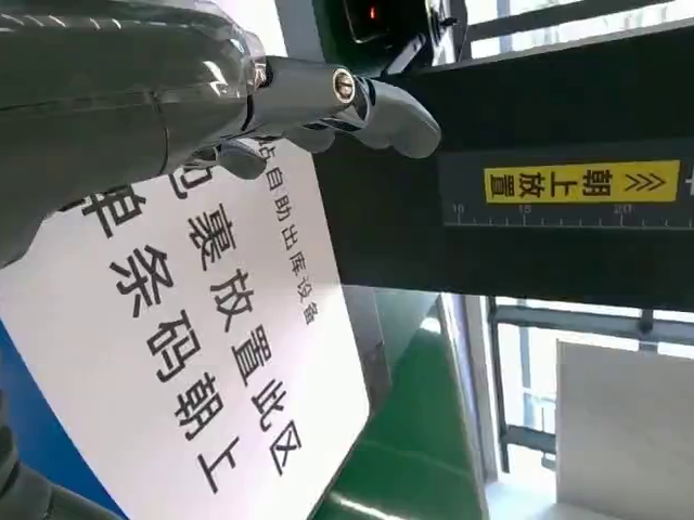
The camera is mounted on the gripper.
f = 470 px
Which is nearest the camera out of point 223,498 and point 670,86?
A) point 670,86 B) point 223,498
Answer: A)
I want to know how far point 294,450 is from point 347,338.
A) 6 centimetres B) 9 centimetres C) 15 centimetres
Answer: B)
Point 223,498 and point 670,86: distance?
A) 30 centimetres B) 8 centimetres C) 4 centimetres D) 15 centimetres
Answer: A)
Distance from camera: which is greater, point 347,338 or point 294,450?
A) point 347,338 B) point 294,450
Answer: A)
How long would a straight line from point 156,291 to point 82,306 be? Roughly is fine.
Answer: 4 centimetres
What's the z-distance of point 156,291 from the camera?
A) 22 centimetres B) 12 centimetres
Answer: A)
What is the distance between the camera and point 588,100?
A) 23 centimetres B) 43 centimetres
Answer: A)
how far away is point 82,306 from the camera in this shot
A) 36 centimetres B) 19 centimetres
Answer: B)
